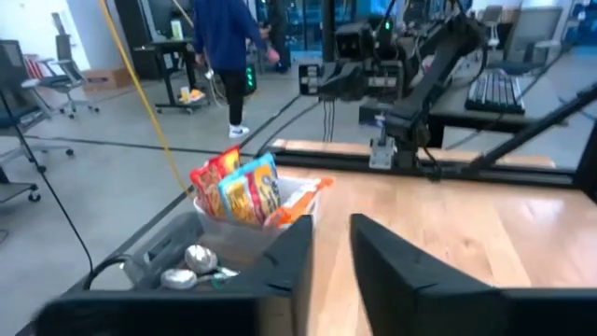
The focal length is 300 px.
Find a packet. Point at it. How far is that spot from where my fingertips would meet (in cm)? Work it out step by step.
Where the fingertips would meet: pixel (329, 223), depth ≈ 11.0 cm
Packet: pixel (233, 187), depth ≈ 47.5 cm
Ahead = object depth - fingertip depth = 47.5 - 11.0 = 36.5 cm
Right of the fingertips ≈ -11.6 cm
Down from the fingertips ≈ 0.6 cm
Distance = √(ahead² + right² + down²) = √(36.5² + (-11.6)² + 0.6²) = 38.3 cm
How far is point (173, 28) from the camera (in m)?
4.051
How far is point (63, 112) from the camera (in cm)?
465.4
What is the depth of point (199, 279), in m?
0.456
